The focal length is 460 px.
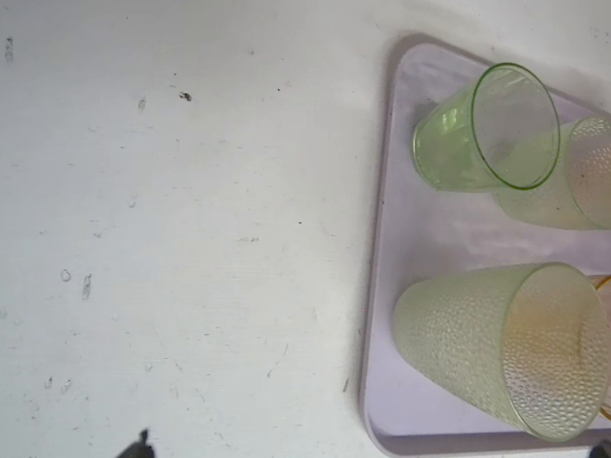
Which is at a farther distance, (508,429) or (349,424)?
(508,429)

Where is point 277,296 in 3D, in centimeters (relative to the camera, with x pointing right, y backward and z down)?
(-1.4, -28.8, 3.8)

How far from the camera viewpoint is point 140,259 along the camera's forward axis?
10.40 inches

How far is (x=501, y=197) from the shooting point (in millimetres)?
340

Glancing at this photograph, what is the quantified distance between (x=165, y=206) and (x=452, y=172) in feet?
0.564

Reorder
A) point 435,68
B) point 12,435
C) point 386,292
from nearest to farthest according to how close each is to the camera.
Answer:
1. point 12,435
2. point 386,292
3. point 435,68

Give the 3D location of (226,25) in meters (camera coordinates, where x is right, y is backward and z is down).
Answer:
(-0.046, -0.287, -0.118)

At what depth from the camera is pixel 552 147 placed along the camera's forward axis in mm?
271

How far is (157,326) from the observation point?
0.265 meters

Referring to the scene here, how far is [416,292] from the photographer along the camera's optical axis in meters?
0.293

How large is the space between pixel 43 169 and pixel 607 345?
0.304 m

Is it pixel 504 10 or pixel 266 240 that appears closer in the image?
pixel 266 240

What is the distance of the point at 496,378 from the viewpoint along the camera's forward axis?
203mm

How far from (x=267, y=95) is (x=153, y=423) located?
0.185 metres

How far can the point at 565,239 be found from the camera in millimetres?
374

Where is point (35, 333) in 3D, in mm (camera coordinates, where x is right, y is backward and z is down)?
(-128, -247, 46)

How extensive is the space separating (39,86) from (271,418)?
0.689 feet

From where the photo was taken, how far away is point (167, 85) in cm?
27.3

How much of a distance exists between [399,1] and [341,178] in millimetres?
140

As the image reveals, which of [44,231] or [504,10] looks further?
[504,10]

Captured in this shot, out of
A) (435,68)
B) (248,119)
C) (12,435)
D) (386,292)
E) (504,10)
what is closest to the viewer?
(12,435)

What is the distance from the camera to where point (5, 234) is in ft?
0.804

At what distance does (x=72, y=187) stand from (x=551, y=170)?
27.2 centimetres
